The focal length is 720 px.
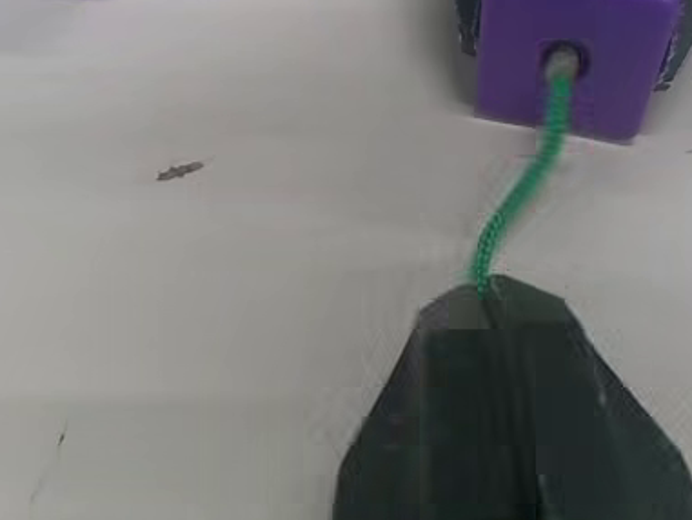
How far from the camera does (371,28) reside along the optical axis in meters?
0.137

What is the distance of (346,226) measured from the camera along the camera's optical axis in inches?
4.39

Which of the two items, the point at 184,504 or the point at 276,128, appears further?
the point at 276,128

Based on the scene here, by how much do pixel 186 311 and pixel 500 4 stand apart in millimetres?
64

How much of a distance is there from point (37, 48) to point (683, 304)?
0.412 feet

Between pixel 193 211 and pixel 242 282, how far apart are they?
17 mm

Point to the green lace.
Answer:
[516,197]

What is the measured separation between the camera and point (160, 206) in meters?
0.117

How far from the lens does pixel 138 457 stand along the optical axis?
0.309 ft

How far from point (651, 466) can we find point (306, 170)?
74mm

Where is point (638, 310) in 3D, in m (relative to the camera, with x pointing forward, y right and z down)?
(0.098, 0.042, 0.007)

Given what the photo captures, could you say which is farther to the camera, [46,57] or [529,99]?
[46,57]

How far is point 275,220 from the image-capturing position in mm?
113

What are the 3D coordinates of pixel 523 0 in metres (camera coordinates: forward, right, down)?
(0.102, 0.026, -0.038)

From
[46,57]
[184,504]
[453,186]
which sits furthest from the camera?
[46,57]

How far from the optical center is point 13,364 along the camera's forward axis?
0.104m

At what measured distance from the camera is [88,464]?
9.4 centimetres

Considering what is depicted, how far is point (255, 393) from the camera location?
97 mm
